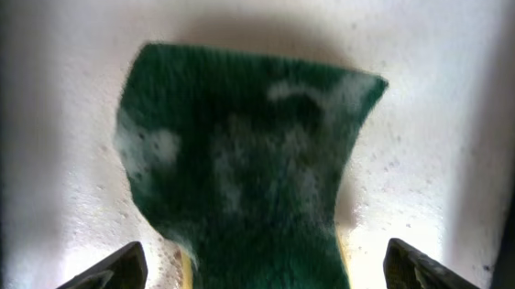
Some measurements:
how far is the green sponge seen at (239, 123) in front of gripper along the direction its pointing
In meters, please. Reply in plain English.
The fingertips would draw even with the green sponge seen at (239, 123) after a forward move of 0.015 m.
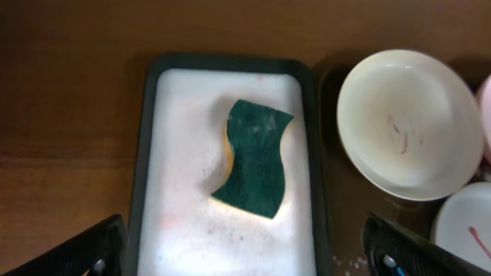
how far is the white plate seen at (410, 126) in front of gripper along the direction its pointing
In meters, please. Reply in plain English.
The fingertips would draw even with the white plate seen at (410, 126) after a forward move of 0.221 m.
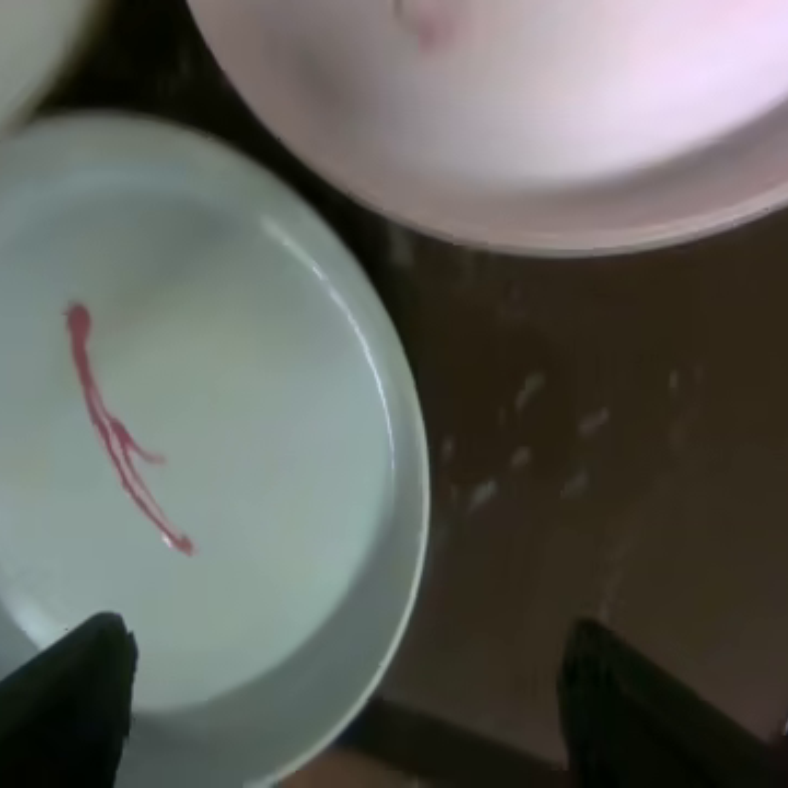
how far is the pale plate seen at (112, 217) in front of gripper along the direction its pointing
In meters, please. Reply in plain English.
The fingertips would draw even with the pale plate seen at (112, 217) after a forward move of 0.131 m.
